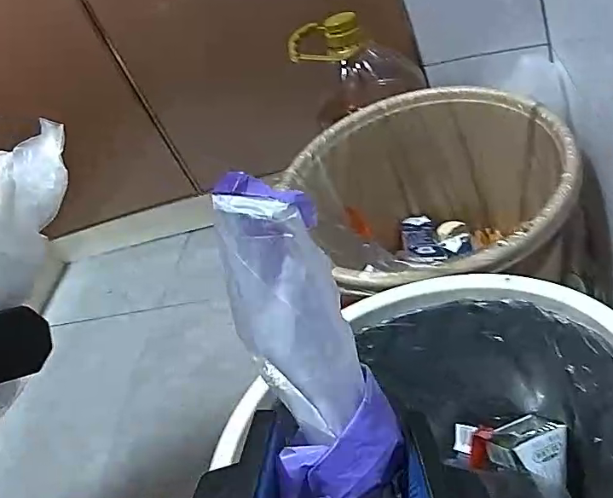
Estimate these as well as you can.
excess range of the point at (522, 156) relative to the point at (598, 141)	11.4 cm
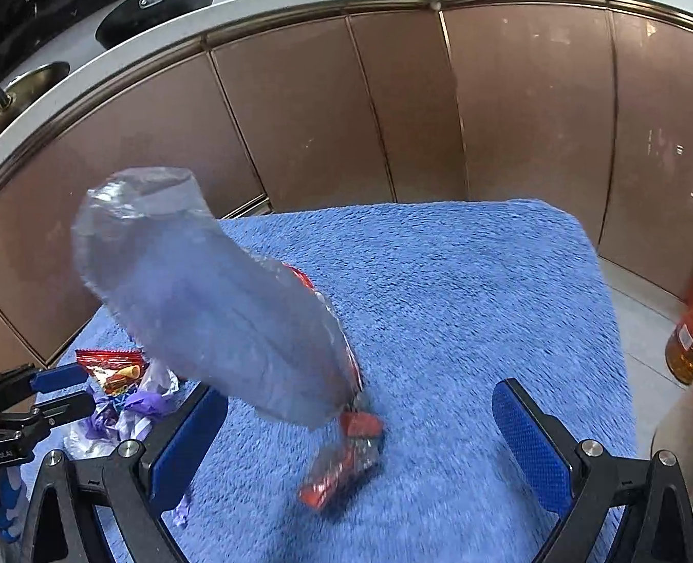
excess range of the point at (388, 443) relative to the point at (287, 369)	4.1 cm
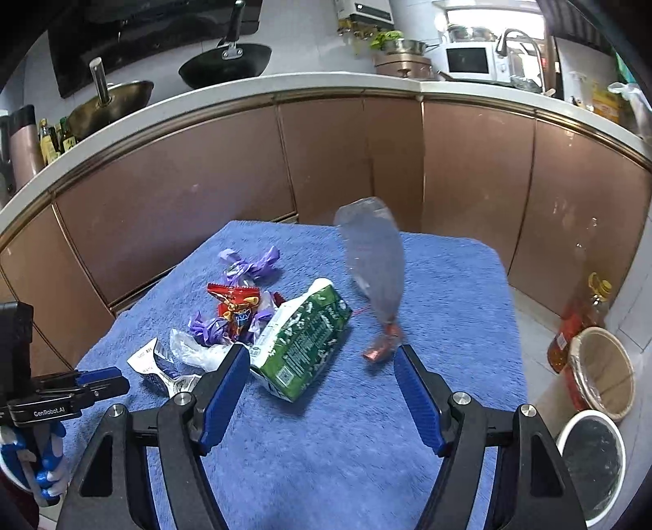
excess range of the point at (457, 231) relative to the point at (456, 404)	83.3 cm
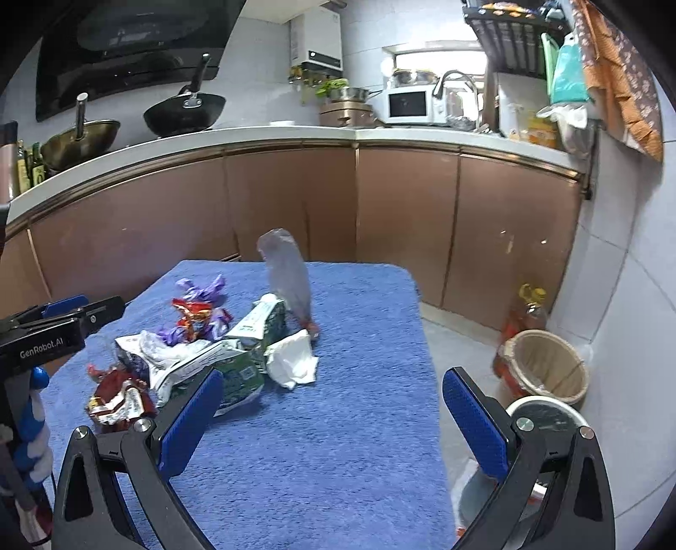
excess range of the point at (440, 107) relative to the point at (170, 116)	51.4 cm
